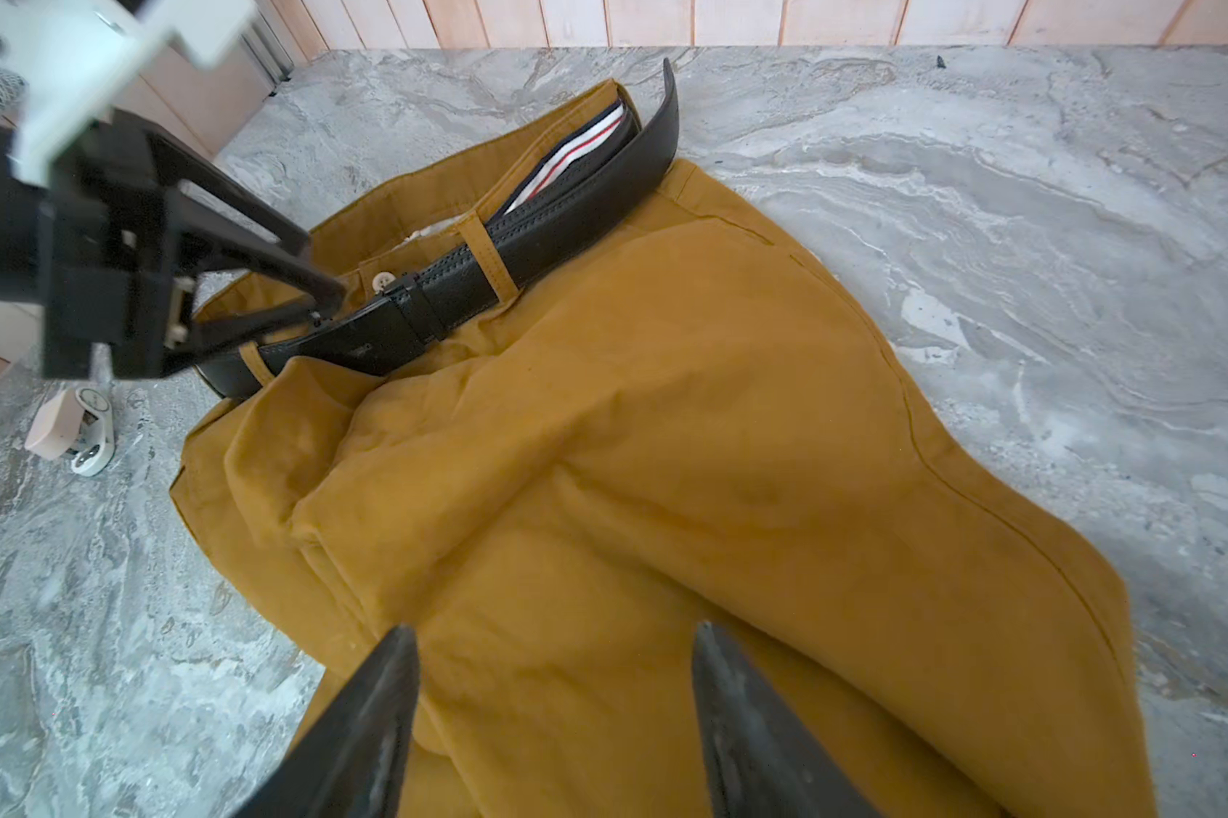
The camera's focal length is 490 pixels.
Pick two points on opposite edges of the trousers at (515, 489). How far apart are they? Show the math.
True size ≈ 39.0 cm
Opposite edges: (171, 489), (1011, 489)
Size in the image = 1011 − 171 = 840 px
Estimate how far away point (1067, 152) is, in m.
0.264
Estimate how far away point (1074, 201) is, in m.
0.249
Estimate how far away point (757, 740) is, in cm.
6.7
